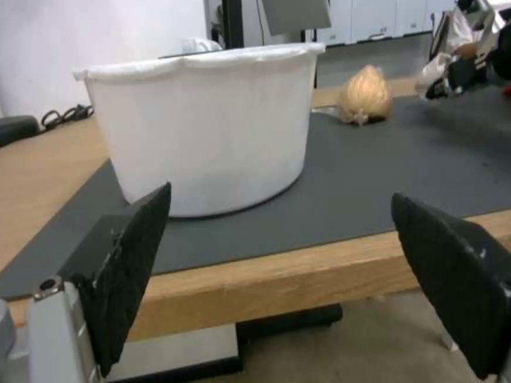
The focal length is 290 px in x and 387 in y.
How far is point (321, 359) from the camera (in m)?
1.083
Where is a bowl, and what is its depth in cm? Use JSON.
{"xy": [201, 126], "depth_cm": 20.0}
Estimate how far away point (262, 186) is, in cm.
23.9
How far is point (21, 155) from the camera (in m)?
0.474
